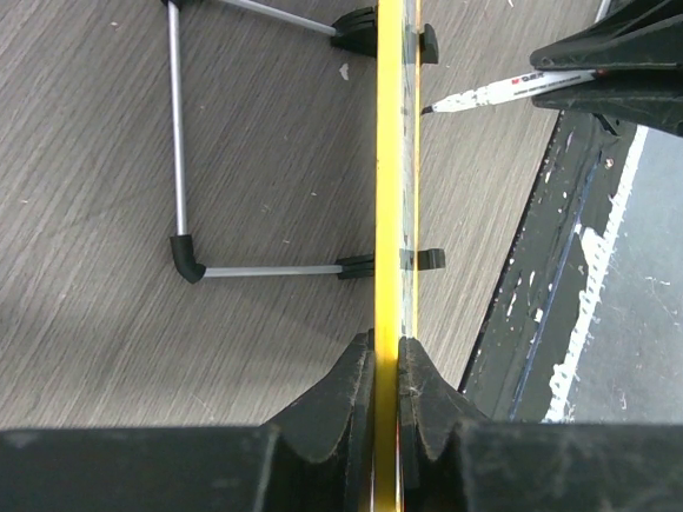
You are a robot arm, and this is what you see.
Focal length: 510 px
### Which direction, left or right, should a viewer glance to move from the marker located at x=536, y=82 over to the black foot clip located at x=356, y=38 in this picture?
left

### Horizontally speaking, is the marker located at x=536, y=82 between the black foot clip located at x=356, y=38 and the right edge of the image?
yes

